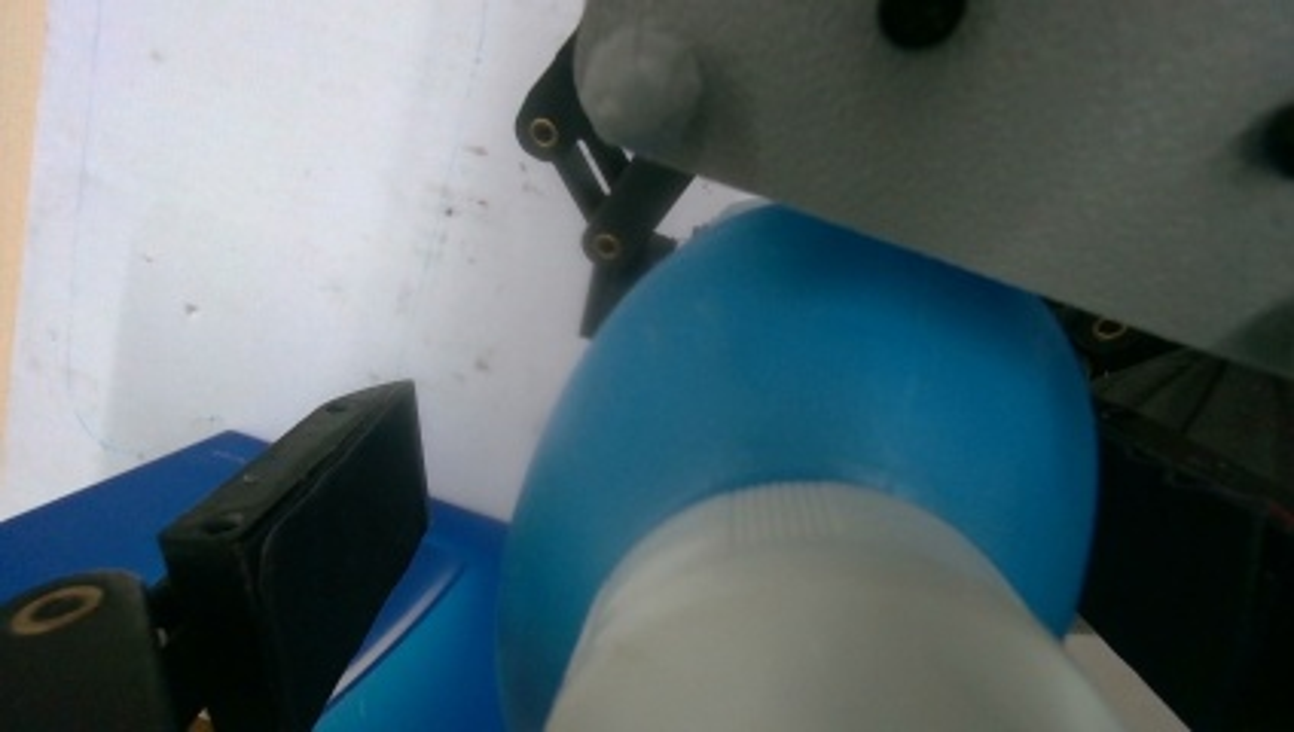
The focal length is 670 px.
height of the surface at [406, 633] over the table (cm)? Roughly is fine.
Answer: 11 cm
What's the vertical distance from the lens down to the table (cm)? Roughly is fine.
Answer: 32 cm
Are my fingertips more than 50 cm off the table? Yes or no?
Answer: No
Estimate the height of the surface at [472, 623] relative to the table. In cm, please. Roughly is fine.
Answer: 8 cm
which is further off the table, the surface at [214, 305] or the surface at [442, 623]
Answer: The surface at [442, 623]
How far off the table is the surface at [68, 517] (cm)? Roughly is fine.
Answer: 10 cm
